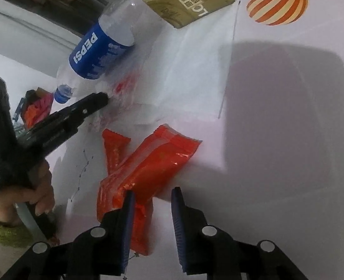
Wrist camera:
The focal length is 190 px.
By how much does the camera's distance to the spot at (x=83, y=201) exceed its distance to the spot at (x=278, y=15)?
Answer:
9.5 centimeters
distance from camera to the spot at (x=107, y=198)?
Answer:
14.2 centimeters
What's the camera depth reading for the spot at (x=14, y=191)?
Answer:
15.4 centimeters
